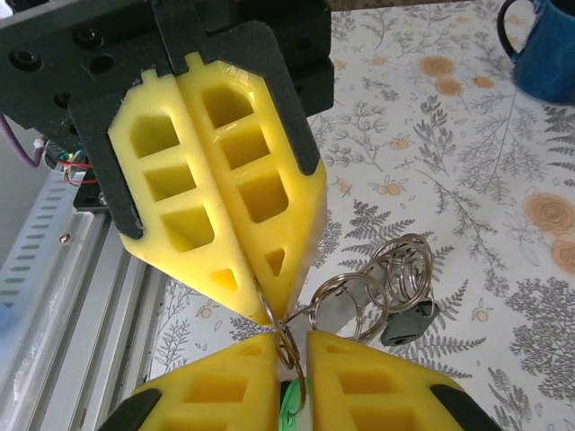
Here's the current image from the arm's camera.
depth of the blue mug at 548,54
327 millimeters
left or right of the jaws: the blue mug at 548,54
Right
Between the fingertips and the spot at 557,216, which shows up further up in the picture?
The spot at 557,216
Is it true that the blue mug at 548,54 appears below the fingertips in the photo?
No
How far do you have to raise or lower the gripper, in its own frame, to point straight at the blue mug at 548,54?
71 millimeters up
